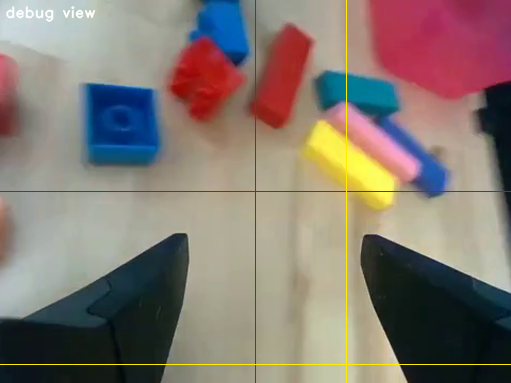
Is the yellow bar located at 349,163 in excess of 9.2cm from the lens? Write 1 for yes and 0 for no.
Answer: 1
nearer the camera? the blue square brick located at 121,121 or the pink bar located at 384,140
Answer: the blue square brick
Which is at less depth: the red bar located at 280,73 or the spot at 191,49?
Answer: the spot at 191,49
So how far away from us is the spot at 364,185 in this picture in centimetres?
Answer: 23cm
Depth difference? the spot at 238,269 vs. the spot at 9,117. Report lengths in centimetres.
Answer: 4cm
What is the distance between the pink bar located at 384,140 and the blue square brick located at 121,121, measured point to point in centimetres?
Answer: 17cm
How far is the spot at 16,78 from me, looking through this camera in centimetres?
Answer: 16cm
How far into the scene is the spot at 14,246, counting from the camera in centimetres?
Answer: 14cm
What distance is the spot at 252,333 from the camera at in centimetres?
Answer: 18cm
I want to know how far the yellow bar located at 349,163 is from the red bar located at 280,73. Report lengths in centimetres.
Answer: 7cm
